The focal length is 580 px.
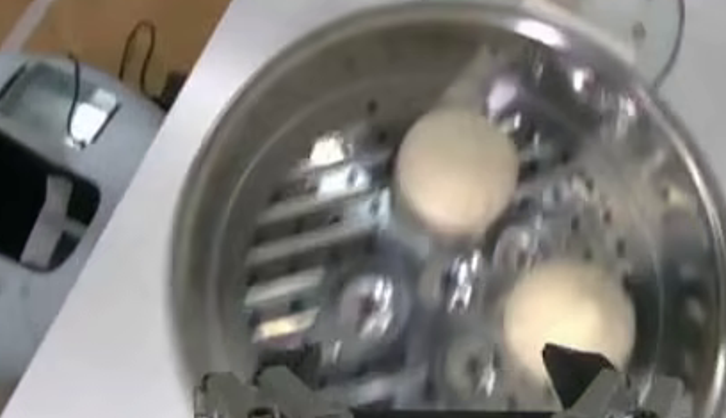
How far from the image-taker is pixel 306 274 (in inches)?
14.20

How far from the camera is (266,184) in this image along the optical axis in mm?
373

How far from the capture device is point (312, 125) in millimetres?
385

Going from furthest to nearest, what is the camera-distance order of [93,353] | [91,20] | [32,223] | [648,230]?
[91,20]
[32,223]
[93,353]
[648,230]

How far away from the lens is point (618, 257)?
366 mm

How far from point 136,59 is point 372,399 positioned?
125.5cm

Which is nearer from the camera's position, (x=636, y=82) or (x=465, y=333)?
(x=636, y=82)

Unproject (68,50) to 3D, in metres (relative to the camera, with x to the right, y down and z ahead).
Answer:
(-0.671, -0.362, 1.389)

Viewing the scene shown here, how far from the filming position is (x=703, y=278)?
29.9 centimetres

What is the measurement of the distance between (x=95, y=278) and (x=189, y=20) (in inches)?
41.88

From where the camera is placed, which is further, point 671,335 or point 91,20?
point 91,20

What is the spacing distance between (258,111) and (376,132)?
0.290 ft

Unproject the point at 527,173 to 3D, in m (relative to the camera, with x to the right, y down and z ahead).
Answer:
(0.110, -0.024, 0.381)

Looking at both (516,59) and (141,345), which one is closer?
(516,59)

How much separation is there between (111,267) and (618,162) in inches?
16.07

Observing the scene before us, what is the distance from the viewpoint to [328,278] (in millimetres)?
360

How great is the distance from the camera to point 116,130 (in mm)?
1088

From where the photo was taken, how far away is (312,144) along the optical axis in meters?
0.38

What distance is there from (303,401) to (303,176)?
0.746 feet

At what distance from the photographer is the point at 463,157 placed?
0.34m

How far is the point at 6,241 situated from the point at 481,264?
0.86 meters

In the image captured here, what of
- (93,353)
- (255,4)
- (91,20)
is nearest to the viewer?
(93,353)

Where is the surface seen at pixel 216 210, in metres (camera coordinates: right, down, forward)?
(-0.081, 0.001, 0.332)
